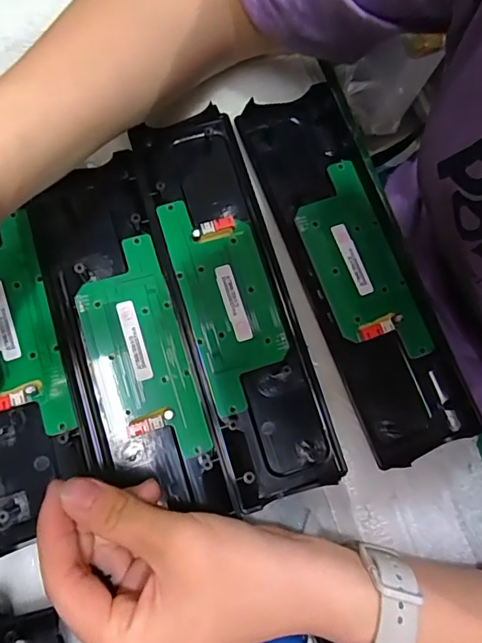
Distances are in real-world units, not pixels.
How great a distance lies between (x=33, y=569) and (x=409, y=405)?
241 millimetres

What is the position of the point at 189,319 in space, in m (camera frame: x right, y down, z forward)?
(-0.031, -0.001, 0.300)

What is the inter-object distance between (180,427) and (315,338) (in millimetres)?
100

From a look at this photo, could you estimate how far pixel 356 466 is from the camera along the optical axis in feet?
0.972

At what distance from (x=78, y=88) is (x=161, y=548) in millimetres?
202

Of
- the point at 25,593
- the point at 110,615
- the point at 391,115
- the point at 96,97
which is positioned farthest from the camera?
the point at 391,115

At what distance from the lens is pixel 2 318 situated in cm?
28.9

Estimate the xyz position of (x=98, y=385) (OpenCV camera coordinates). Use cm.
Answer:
(-8.5, 3.8, 29.0)

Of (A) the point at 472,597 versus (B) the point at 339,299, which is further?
(B) the point at 339,299

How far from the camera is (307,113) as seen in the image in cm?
33.5

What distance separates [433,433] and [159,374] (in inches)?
6.78

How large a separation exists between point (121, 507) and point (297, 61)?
309 mm

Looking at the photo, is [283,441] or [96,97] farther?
[283,441]

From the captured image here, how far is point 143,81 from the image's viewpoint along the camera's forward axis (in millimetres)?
250

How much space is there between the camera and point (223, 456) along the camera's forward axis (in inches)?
11.17

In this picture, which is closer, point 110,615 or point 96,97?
point 110,615

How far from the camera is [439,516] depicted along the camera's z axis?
0.297 metres

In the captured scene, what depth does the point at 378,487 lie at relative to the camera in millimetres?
295

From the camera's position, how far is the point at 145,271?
303 millimetres

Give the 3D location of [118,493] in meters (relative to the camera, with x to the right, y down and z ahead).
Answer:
(-0.054, 0.076, 0.217)

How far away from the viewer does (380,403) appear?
306mm

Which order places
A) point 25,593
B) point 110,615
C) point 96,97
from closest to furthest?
1. point 110,615
2. point 96,97
3. point 25,593

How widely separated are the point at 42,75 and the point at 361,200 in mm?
202
